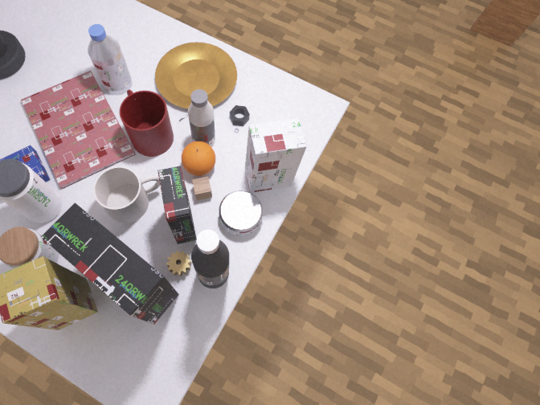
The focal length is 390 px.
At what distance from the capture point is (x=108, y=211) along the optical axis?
0.694 meters

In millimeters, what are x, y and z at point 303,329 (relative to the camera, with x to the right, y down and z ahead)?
(116, 450, 1405)

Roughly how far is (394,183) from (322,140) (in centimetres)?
88.4

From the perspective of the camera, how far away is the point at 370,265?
4.973 ft

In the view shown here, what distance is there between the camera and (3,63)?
80.9 cm

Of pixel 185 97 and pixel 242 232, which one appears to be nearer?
pixel 242 232

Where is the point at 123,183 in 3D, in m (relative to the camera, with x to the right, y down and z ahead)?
(-0.297, -0.038, 0.767)

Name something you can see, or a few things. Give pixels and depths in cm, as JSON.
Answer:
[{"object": "box", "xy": [273, 153], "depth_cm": 65.5}, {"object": "jar", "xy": [23, 247], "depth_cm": 61.7}, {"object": "bottle", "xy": [108, 61], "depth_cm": 75.2}]

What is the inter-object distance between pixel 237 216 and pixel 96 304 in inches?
12.04

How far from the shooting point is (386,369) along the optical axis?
138.9 centimetres

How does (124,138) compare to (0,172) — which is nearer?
(0,172)

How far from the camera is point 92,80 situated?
0.844m

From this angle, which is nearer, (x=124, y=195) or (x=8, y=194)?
(x=8, y=194)

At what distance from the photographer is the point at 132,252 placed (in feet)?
1.772

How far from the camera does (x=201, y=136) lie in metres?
0.769

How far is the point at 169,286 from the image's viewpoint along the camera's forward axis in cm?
60.1

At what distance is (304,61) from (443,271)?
108.0 cm

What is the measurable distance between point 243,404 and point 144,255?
819 mm
